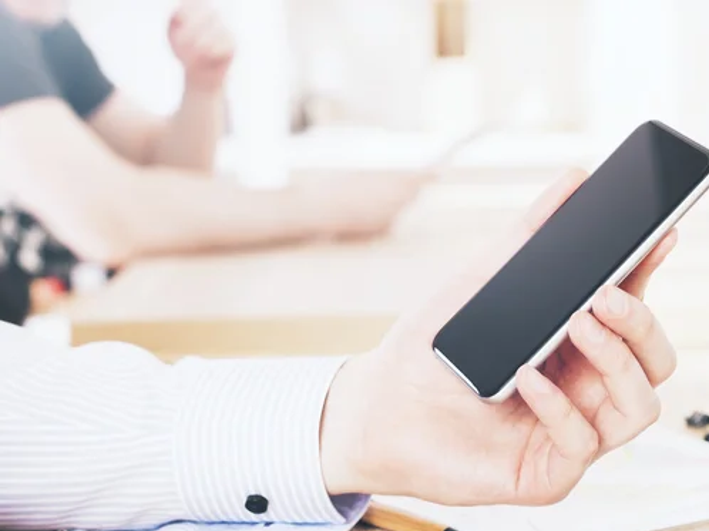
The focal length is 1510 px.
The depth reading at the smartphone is 610 millimeters.
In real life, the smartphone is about 133 millimeters long.
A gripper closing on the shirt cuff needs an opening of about 79 millimeters.
